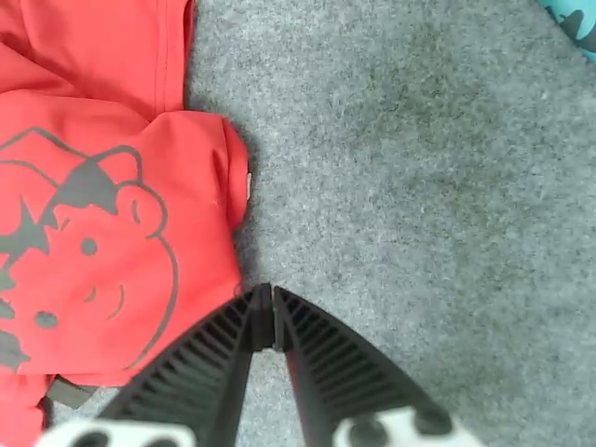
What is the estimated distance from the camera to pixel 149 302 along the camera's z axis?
0.675ft

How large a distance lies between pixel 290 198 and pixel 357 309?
0.253ft

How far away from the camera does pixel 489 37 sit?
0.23 m

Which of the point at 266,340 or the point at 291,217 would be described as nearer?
the point at 266,340

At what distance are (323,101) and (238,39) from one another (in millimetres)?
58

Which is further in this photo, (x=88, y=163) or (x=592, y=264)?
(x=592, y=264)

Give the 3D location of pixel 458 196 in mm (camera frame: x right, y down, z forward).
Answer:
(92, -15, 240)

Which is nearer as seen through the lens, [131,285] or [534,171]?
[131,285]

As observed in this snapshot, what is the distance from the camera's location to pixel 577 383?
251 mm

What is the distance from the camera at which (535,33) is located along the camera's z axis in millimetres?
227

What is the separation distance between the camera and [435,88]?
233mm

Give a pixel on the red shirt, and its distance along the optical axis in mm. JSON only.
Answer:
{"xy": [92, 232], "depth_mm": 198}

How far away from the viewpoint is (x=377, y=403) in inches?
3.20

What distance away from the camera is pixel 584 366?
0.25 metres

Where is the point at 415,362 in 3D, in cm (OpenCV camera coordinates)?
(7.2, 8.3, 25.3)

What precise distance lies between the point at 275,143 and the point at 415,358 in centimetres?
15.2

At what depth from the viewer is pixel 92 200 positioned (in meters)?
0.20

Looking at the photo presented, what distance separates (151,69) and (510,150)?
203 millimetres
